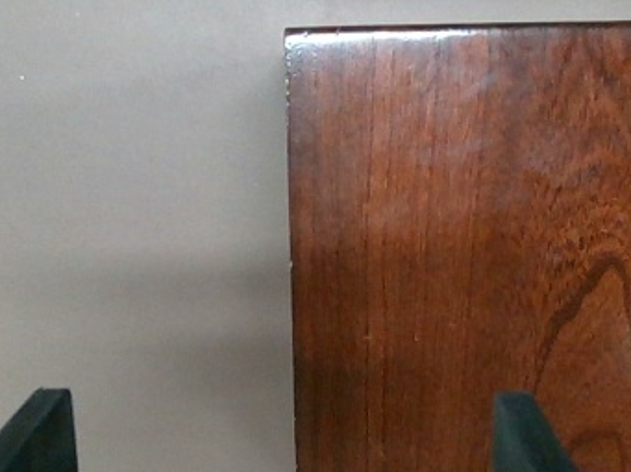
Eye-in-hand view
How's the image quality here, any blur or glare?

The image is a bit soft and grainy, with bright glare along the top edge of the wood.

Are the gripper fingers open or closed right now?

open, spread apart

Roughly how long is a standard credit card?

A standard credit card is about 8.6 cm long.

Which one's further back, the point at (x=554, y=289) or the point at (x=119, y=324)? Answer in a sentence.

I think the point at (x=119, y=324).

Give the depth of the point at (x=502, y=34) relative to the camera. Tell me briefly.

Maybe 33.5 cm.

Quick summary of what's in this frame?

A glossy reddish-brown wood-grain panel or block fills the right side against a plain grey surface, with two dark gripper fingertips at the bottom edge.

